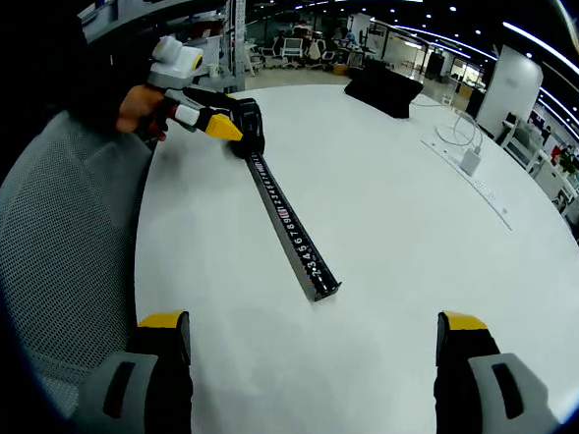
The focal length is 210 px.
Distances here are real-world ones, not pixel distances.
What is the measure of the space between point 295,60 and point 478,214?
5303 millimetres

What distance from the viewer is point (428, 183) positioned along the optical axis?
0.299 m

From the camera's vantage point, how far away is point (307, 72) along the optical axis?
3873 mm

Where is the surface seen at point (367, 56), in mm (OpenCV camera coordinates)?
(1781, -3923, 3696)

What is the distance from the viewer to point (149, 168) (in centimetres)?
31.8

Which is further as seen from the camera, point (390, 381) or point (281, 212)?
point (281, 212)

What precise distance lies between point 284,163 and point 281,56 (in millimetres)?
5128

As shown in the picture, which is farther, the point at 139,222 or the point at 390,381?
the point at 139,222

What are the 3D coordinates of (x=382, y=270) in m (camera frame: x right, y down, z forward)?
(0.097, 0.057, 0.199)

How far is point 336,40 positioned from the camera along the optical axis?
3628mm

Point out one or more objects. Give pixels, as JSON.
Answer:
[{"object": "grey mesh chair", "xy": [63, 251]}]

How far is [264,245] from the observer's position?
21.9 centimetres

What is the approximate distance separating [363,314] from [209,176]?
272 mm

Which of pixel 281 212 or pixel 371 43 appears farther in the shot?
pixel 371 43

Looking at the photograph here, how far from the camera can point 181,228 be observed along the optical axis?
232mm

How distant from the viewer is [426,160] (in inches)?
13.65

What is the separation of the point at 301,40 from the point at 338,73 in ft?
4.136

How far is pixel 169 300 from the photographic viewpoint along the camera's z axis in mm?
174
